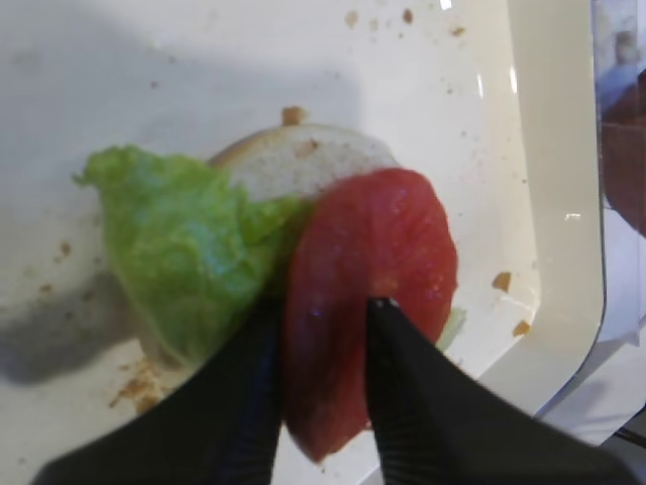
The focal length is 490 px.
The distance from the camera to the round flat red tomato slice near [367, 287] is 12.1 cm.
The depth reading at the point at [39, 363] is 11.5 cm.
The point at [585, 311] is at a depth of 21.5 cm.
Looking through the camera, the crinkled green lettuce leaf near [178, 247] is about 10.0 cm away.
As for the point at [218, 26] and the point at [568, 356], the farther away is the point at [568, 356].
